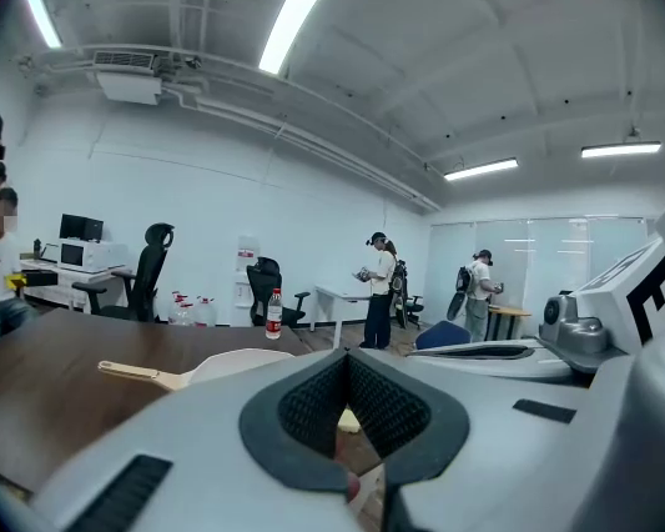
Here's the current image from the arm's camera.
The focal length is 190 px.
Depth of pixel (326, 180) from the viewer? I need it in feet. Roughly is fine. Just the number.
11

How far do you reckon pixel (326, 180) is from the pan at (237, 364)? I need it in feet. Roughly is fine. Just the number.
11

How distant is pixel (503, 272) from pixel (463, 180)? I need it in feet. Roughly is fine. Just the number.
9

What's the distance from my viewpoint to pixel (503, 272)? I need it in feet. Roughly is fine. Just the number.
10

